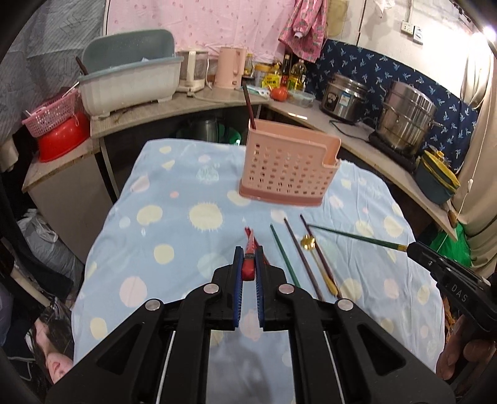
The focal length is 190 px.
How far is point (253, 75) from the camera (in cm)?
101.9
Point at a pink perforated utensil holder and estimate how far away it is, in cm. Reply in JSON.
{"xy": [290, 166], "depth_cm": 33.6}
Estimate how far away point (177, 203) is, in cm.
35.3
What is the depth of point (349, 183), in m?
0.466
